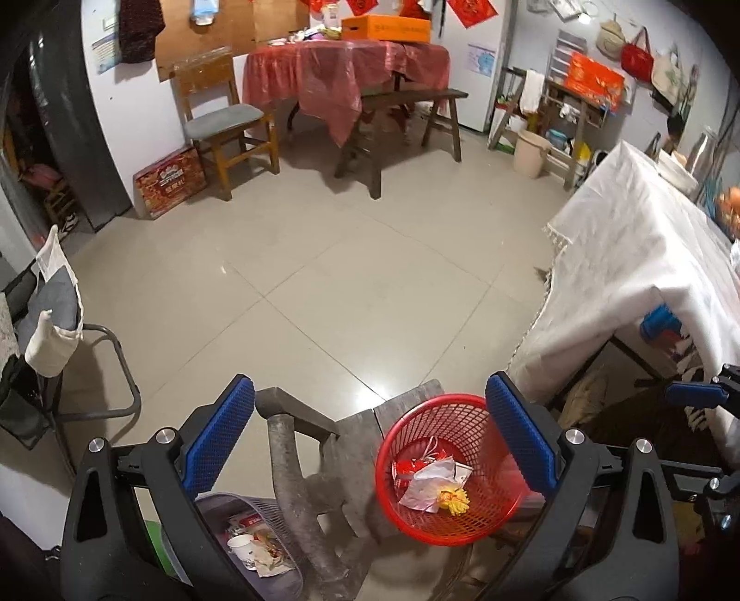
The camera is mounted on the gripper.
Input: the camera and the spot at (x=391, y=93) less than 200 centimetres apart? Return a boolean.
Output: true
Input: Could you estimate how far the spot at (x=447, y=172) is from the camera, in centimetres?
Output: 158.6 centimetres
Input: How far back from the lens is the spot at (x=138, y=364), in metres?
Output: 0.762 metres
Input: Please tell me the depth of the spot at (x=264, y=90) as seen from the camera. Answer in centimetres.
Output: 119.1 centimetres
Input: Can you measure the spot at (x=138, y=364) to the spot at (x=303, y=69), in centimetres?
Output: 142.4 centimetres
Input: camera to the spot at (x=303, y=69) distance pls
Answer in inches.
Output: 38.7 inches
